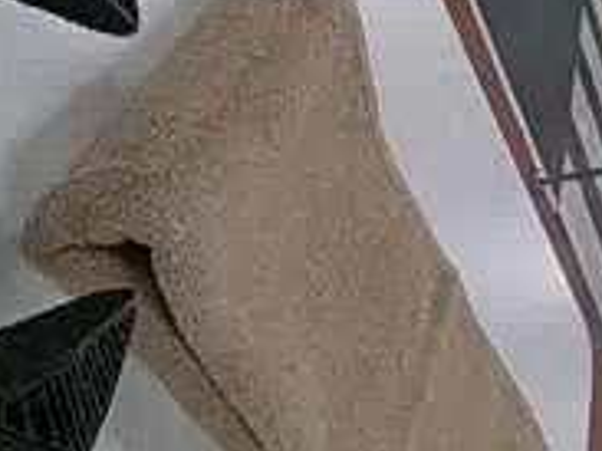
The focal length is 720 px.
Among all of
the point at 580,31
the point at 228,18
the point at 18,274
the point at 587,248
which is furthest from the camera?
the point at 580,31

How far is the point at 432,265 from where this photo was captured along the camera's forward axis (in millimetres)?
385

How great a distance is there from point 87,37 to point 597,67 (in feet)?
18.760

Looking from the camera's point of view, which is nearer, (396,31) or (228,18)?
(228,18)

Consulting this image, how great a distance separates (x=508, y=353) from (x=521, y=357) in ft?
0.089

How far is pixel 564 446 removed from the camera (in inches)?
23.25

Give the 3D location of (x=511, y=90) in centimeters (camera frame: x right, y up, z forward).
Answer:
(102.7, 65.6, 333.7)

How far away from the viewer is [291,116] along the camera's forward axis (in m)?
0.264

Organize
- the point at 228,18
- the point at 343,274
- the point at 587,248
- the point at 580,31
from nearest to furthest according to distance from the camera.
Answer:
the point at 228,18, the point at 343,274, the point at 587,248, the point at 580,31

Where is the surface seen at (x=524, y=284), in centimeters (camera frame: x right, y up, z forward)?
(18.3, -4.9, 57.0)

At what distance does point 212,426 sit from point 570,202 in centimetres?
398.8

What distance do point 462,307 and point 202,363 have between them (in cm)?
20.7

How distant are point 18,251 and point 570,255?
3868mm

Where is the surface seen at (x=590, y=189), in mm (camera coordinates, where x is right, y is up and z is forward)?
(1863, 227, 4387)

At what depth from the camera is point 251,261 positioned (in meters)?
0.243

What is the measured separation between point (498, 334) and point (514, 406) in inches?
2.63

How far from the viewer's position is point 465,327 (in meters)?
0.402

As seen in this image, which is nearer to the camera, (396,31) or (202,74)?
(202,74)

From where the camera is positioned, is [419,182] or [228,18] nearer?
[228,18]

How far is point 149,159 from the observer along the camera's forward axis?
209mm

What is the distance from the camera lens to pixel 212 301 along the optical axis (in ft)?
0.726

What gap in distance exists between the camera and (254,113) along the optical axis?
242 millimetres

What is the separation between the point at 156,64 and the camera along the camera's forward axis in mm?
252
